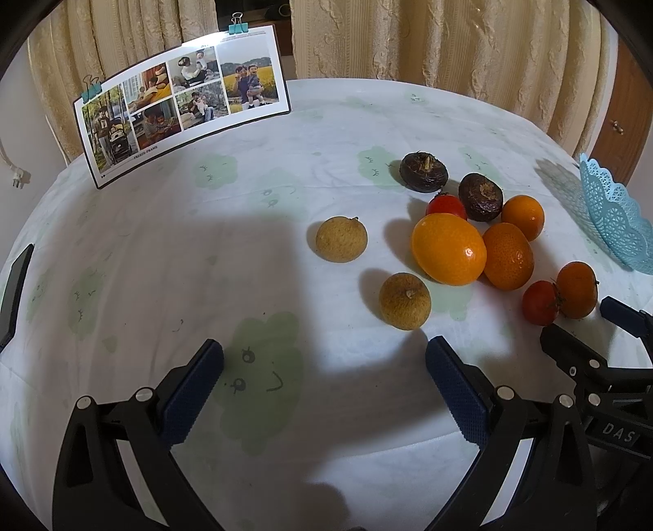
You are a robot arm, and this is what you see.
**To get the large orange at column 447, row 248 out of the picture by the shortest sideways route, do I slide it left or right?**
Right

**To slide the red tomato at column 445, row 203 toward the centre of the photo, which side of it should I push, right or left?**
Right

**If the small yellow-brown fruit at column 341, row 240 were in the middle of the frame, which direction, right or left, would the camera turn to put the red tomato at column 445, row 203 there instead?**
Right

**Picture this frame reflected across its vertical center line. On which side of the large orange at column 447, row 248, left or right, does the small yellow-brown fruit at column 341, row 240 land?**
Right

